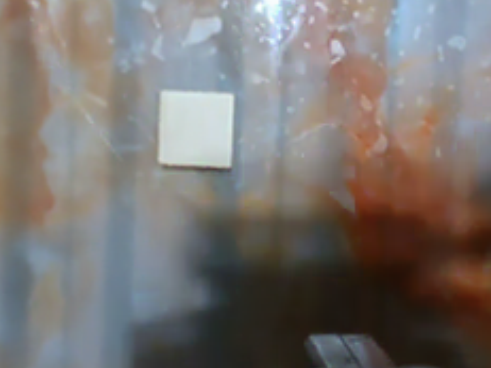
The width across the small block works out to 3.0cm.
The distance from the camera to the small block comes out to 38.4cm.
